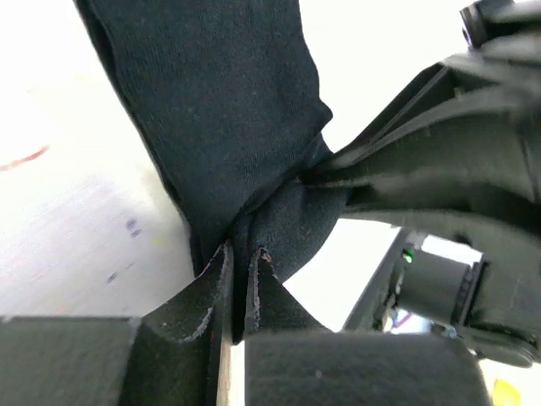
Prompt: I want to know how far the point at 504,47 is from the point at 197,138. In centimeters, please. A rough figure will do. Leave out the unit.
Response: 9

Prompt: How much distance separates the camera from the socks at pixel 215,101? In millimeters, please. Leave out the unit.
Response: 130

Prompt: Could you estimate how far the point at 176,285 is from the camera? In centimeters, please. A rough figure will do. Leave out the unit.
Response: 14

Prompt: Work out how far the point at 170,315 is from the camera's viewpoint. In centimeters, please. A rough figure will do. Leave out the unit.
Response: 8

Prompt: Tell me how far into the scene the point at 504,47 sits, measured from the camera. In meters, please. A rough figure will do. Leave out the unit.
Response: 0.10

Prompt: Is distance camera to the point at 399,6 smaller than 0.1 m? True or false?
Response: false

